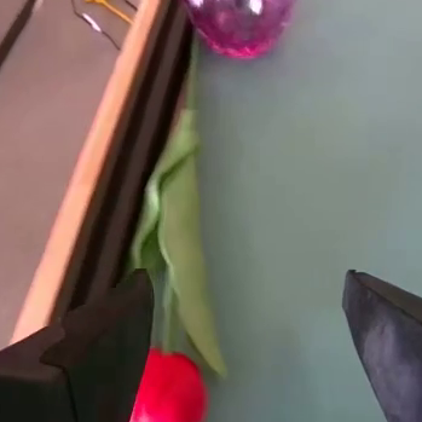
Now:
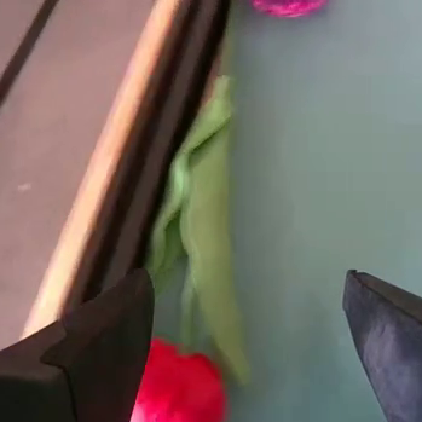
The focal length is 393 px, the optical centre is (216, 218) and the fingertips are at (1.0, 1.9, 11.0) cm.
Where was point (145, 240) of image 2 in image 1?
[123, 259]
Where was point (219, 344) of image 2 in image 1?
[198, 346]
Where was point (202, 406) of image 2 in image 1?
[187, 396]
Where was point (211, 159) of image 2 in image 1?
[180, 181]
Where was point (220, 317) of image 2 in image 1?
[198, 321]
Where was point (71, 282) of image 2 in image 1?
[57, 298]
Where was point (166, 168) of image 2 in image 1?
[140, 195]
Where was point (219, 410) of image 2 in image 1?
[202, 400]
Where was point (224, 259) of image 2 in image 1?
[198, 268]
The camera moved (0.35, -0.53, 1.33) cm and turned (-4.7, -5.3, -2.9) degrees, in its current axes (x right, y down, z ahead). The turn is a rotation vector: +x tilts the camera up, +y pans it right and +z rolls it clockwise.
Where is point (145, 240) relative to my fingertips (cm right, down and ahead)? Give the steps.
Same point in image 1: (123, 259)
Lens distortion: small, but the shift is too small to rely on once the turn is undone
Depth ≈ 13.7 cm
Right of the camera = (x − centre x) × depth ÷ focal length = (145 − 216) × 13.7 ÷ 393 = -2.5 cm
Down from the camera = (y − centre y) × depth ÷ focal length = (240 − 218) × 13.7 ÷ 393 = 0.8 cm
Offset = (right, down, depth) − fingertips = (-2.5, 0.8, 13.7) − (1.0, 1.9, 11.0) = (-3.5, -1.1, 2.7) cm
Is that point where the fingertips would close? no
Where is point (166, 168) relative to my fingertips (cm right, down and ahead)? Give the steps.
Same point in image 1: (140, 195)
Lens distortion: small
Without the rotation = (140, 195) rotated by (4.7, 5.3, 2.9) degrees = (179, 160)
Parallax in x = 179 − 166 = 13 px
Pixels from centre = 179 − 216 = -37 px
Depth = (focal length × move right − pixels from centre × move ahead) ÷ parallax = (393 × 0.35 − (-37) × 1.33) ÷ 13 = (137.55 − (-49.21)) ÷ 13 = 186.76 ÷ 13 = 14.4 cm
Right of the camera = (x − centre x) × depth ÷ focal length = (166 − 216) × 14.4 ÷ 393 = -1.8 cm
Down from the camera = (y − centre y) × depth ÷ focal length = (168 − 218) × 14.4 ÷ 393 = -1.8 cm
Offset = (right, down, depth) − fingertips = (-1.8, -1.8, 14.4) − (1.0, 1.9, 11.0) = (-2.8, -3.7, 3.4) cm
Is that point where the fingertips would close? no
